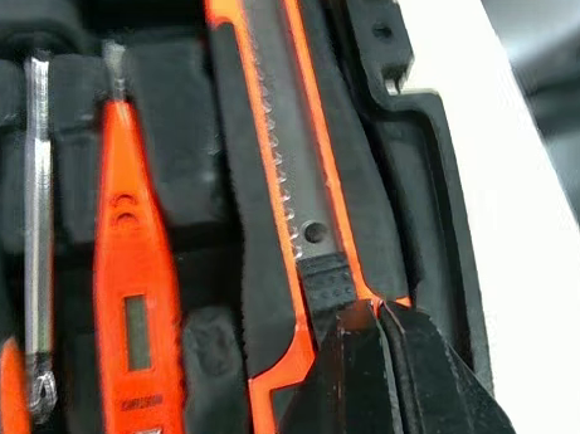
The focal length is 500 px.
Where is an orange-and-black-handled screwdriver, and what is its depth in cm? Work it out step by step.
Pixel: (136, 291)
Edge pixels: (95, 300), (178, 293)
Apparent size = sqrt((178 - 95)^2 + (300 - 293)^2) = 83 px
Physical size ≈ 1.7 cm
Depth = focal length * physical size / apparent size = 500 * 1.7 / 83 = 10.2 cm
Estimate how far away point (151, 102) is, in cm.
11.5
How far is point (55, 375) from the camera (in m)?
0.108
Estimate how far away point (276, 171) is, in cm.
11.2
